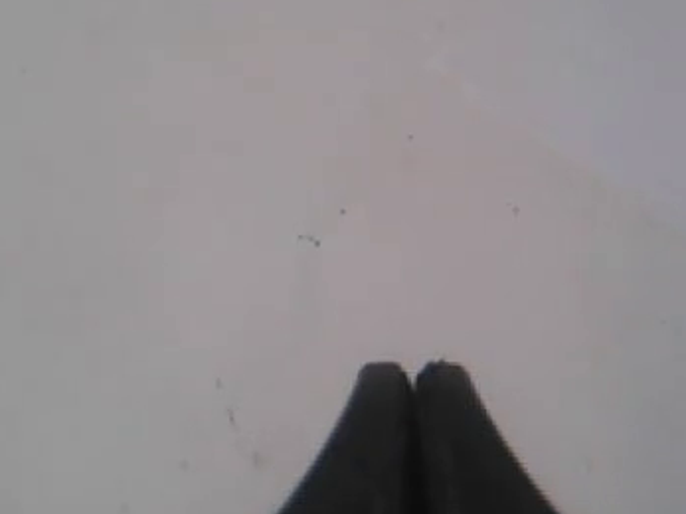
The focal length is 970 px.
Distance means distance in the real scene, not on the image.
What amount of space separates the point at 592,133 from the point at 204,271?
145mm

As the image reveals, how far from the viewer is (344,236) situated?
32.6 cm

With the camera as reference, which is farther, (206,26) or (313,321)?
(206,26)

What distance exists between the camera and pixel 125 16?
1.434 ft

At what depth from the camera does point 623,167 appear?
1.087ft

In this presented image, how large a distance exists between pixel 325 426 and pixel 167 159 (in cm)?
13.7

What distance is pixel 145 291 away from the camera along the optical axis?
321 millimetres

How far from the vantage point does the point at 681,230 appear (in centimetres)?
30.8

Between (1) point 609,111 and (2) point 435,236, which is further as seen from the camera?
(1) point 609,111

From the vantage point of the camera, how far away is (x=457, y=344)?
11.37 inches

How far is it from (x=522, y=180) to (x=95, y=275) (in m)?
0.147

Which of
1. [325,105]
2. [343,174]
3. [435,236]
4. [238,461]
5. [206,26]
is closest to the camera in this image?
[238,461]

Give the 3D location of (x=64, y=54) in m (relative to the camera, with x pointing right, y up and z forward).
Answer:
(-0.120, 0.088, 0.422)

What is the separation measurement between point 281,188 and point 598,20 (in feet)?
0.502

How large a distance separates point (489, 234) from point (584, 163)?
0.156 ft

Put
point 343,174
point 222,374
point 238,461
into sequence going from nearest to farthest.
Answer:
point 238,461 → point 222,374 → point 343,174

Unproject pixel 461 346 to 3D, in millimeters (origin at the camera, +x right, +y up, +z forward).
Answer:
(35, -26, 288)

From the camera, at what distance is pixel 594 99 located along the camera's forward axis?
35.8 centimetres

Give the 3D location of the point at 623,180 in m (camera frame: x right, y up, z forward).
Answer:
(0.096, 0.026, 0.327)

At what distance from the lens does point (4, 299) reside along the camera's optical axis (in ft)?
1.075

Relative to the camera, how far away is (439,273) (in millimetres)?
309

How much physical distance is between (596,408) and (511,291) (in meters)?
0.048

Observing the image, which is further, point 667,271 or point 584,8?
point 584,8
